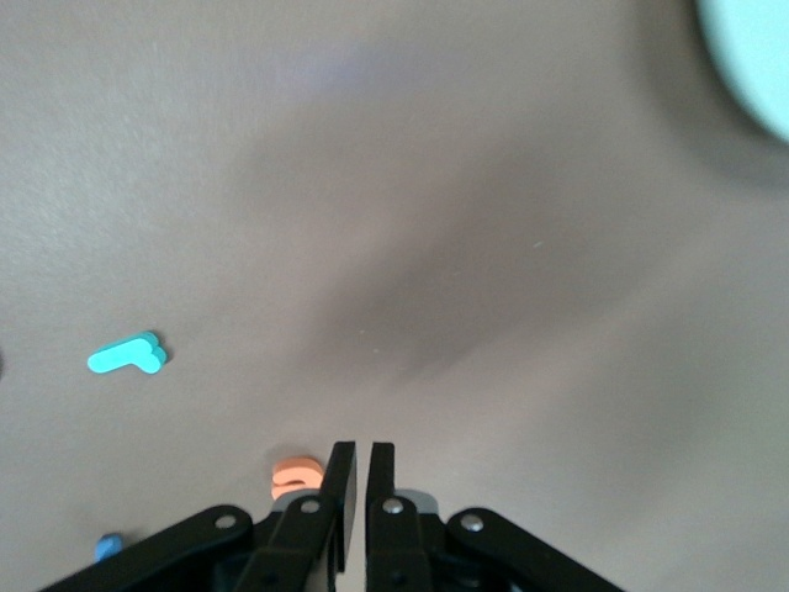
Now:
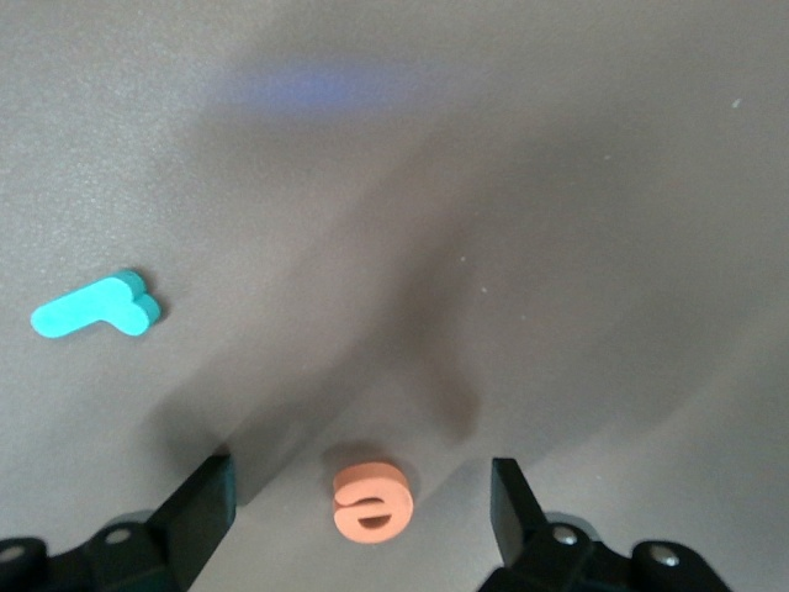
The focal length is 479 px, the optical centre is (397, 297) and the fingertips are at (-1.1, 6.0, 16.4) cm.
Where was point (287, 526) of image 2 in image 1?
[240, 498]
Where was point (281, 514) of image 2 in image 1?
[236, 490]
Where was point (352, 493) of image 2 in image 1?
[284, 477]
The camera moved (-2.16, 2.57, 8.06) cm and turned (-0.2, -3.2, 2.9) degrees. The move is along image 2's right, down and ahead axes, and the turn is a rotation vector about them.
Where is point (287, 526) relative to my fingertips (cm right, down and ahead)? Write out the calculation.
In image 1: (240, 498)
Lens distortion: small
Without the rotation = (240, 498) rotated by (0.2, 3.2, -2.9) degrees = (279, 500)
Parallax in y = 500 - 526 = -26 px
Pixels from centre = 500 - 297 = 203 px
Depth = (focal length * move down - pixels from centre * move ahead) / parallax = (479 * 2.57 - 203 * 8.06) / (-26) = (1231.03 - 1636.18) / (-26) = -405.15 / (-26) = 15.6 cm
Right of the camera = (x - centre x) * depth / focal length = (287 - 397) * 15.6 / 479 = -3.6 cm
Down from the camera = (y - centre y) * depth / focal length = (526 - 297) * 15.6 / 479 = 7.5 cm
From the fingertips = (right, down, depth) - fingertips = (-3.6, 7.5, 15.6) - (-1.1, 6.0, 16.4) = (-2.5, 1.5, -0.8) cm
Is that point where the fingertips would close? maybe
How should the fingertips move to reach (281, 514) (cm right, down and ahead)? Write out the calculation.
In image 1: (236, 490)
Lens distortion: small
Without the rotation = (236, 490) rotated by (0.2, 3.2, -2.9) degrees = (275, 492)
Parallax in y = 492 - 514 = -22 px
Pixels from centre = 492 - 297 = 195 px
Depth = (focal length * move down - pixels from centre * move ahead) / parallax = (479 * 2.57 - 195 * 8.06) / (-22) = (1231.03 - 1571.7) / (-22) = -340.67 / (-22) = 15.5 cm
Right of the camera = (x - centre x) * depth / focal length = (281 - 397) * 15.5 / 479 = -3.8 cm
Down from the camera = (y - centre y) * depth / focal length = (514 - 297) * 15.5 / 479 = 7.0 cm
From the fingertips = (right, down, depth) - fingertips = (-3.8, 7.0, 15.5) - (-1.1, 6.0, 16.4) = (-2.7, 1.0, -0.9) cm
Is that point where the fingertips would close? maybe
